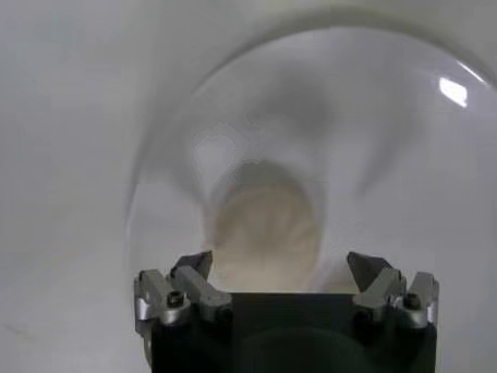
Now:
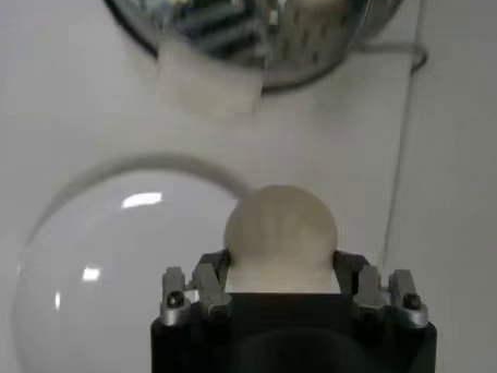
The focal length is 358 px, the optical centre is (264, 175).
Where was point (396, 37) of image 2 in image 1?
out of view
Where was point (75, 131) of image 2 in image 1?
out of view
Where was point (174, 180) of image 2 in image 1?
[355, 38]
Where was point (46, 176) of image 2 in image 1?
[140, 59]
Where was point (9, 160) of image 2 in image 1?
[77, 40]
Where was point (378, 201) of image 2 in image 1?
out of view
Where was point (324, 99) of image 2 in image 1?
out of view
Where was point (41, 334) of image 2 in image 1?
hidden
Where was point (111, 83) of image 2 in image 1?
out of view
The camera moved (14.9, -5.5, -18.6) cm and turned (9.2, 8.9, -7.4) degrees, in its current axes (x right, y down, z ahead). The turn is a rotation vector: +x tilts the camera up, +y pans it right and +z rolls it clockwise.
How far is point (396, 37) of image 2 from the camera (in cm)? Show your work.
In image 1: out of view, so can't triangulate
Estimated depth ≈ 55.8 cm
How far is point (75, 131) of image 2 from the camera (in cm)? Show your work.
In image 1: out of view, so can't triangulate
Estimated depth ≈ 44.0 cm
